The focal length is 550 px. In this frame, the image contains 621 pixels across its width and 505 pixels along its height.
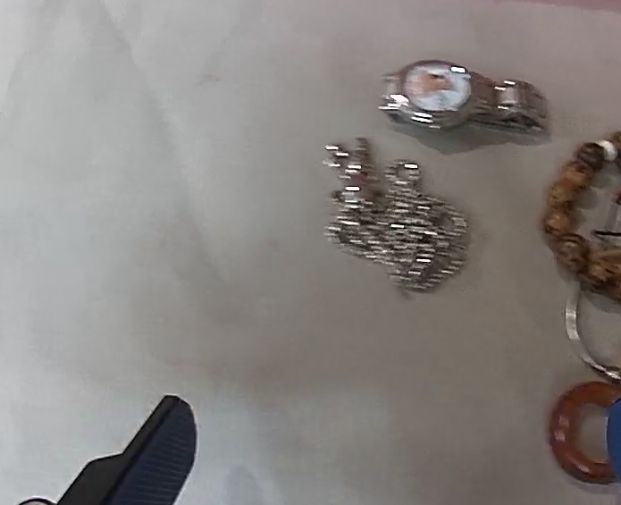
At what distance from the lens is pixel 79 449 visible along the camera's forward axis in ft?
0.46

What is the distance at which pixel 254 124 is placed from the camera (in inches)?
7.40

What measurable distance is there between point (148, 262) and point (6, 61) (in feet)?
0.44

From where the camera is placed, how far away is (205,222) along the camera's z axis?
0.559 feet

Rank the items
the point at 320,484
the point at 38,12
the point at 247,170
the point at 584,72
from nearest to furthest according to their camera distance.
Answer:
the point at 320,484
the point at 247,170
the point at 584,72
the point at 38,12

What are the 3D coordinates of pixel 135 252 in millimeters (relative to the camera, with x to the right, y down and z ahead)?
(-55, 0, 166)

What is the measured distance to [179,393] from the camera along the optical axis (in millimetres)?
146

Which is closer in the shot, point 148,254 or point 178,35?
point 148,254

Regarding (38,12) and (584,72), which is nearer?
(584,72)

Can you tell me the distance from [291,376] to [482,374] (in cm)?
5.3

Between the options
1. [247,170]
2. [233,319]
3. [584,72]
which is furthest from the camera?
[584,72]

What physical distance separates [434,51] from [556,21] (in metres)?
0.07

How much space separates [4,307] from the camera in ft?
0.52

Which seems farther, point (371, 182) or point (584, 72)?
point (584, 72)

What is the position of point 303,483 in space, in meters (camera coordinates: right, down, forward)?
(-0.003, 0.060, 0.134)

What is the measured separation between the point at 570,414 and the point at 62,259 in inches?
6.37

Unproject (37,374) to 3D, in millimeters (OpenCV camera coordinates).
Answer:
(-84, 36, 149)

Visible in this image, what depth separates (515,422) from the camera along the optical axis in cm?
13.8

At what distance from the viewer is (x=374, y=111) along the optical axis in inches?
7.48

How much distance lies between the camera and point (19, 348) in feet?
0.50

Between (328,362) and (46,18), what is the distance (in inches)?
8.19

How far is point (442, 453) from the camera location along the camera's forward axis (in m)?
0.14

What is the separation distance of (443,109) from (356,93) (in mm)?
33
